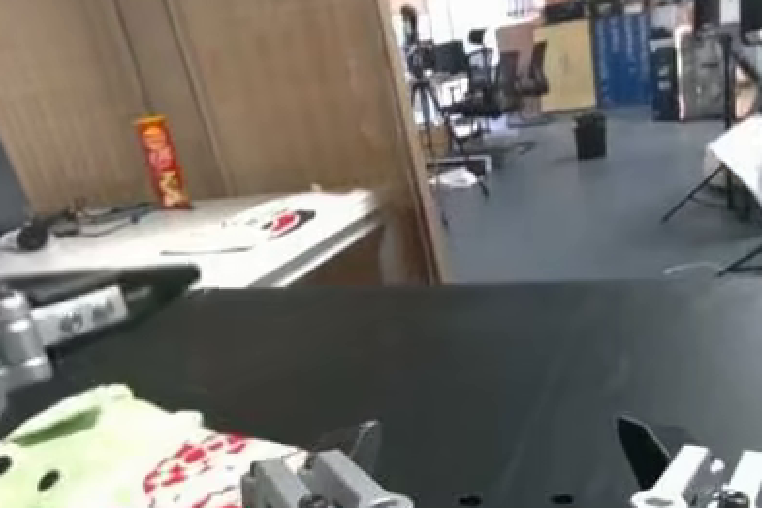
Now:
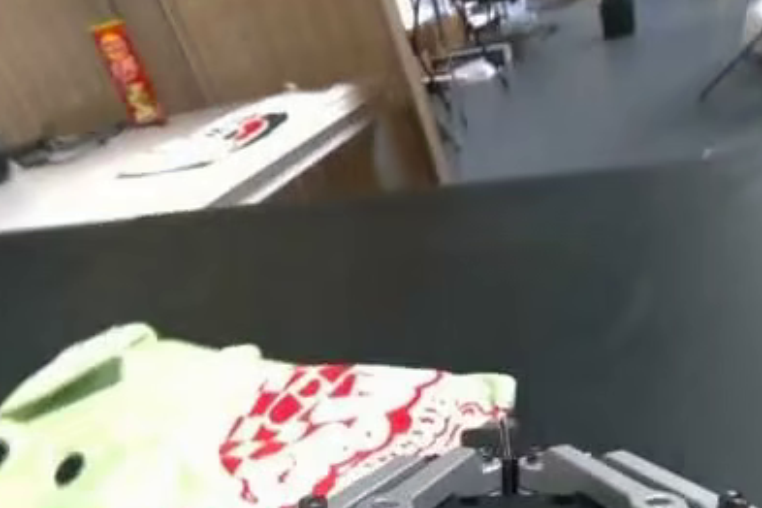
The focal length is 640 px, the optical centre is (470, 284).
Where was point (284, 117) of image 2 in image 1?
[312, 214]
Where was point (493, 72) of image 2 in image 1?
[474, 180]
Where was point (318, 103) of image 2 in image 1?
[342, 204]
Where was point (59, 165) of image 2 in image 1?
[92, 238]
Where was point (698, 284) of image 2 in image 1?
[658, 363]
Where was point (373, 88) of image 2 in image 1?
[385, 194]
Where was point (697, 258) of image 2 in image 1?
[657, 347]
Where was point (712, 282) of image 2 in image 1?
[667, 362]
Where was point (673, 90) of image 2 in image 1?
[639, 211]
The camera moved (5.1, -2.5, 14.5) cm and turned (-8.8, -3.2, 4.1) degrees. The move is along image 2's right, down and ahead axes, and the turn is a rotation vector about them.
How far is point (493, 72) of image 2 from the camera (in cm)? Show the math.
Match in image 1: (474, 180)
Lens distortion: small
Corrected for the turn = (474, 180) rotated by (8.8, 3.2, -4.1) degrees = (499, 74)
Parallax in x = 499 - 493 = 6 px, too small to triangulate
Depth ≈ 470.5 cm
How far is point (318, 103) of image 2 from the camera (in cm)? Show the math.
Match in image 1: (342, 204)
Lens distortion: small
Corrected for the turn = (342, 204) rotated by (8.8, 3.2, -4.1) degrees = (366, 111)
Parallax in x = 366 - 318 = 48 px
Pixels from centre = 366 - 470 = -104 px
Depth = (focal length × move right - pixels from centre × move ahead) / parallax = (640 × 5.1 - (-104) × 14.5) / 48 = (3264 - (-1508)) / 48 = 4772 / 48 = 99.4 cm
